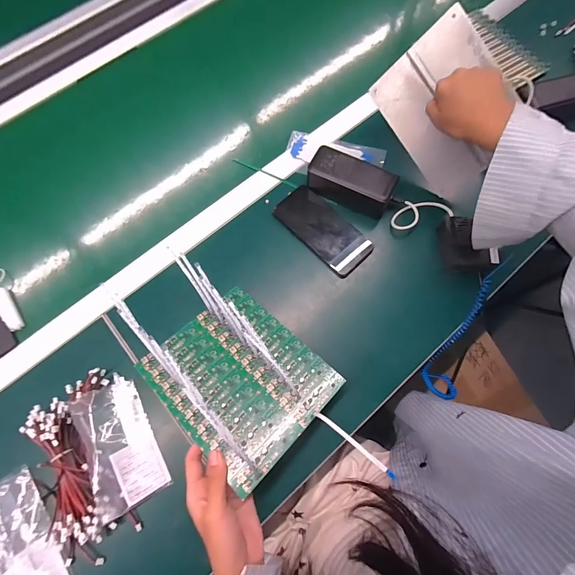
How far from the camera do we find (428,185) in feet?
1.618

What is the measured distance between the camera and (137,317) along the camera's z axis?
0.529m

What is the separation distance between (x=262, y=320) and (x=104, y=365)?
0.225 metres

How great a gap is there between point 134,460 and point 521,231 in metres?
0.521

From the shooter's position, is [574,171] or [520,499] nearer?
[520,499]

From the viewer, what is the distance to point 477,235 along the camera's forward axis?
1.240 feet

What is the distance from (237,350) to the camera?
1.299 feet

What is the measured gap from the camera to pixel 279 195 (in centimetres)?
50.2

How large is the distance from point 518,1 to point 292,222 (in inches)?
24.62

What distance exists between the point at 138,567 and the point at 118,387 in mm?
206

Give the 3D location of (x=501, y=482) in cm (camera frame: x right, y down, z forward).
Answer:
(18.3, 16.6, 26.8)

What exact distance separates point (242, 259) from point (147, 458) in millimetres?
299

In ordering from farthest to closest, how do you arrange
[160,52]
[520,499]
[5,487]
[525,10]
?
1. [160,52]
2. [525,10]
3. [5,487]
4. [520,499]

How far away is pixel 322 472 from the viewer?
1.587ft

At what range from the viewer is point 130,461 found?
1.268 feet

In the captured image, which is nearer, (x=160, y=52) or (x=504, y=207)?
(x=504, y=207)

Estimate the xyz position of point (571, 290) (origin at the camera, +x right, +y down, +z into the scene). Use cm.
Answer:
(26.6, 0.3, 29.3)

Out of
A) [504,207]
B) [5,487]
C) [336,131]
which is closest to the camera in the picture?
[504,207]

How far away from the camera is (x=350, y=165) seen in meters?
0.458

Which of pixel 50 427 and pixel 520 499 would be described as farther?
pixel 50 427

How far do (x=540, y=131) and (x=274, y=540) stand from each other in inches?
24.59

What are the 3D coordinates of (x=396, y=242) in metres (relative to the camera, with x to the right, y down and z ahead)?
(0.167, -0.069, 0.484)

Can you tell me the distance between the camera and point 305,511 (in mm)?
470
